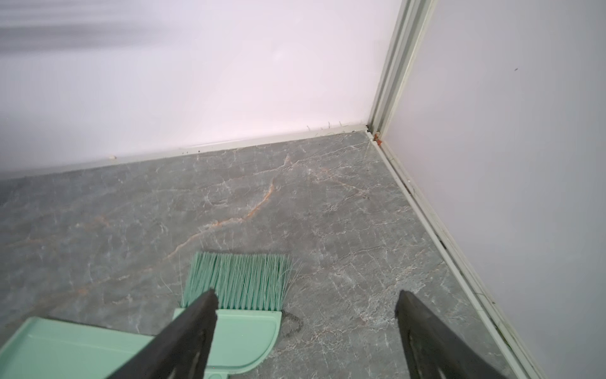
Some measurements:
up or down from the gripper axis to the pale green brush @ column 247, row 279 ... down
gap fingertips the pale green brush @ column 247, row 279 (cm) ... 20.3
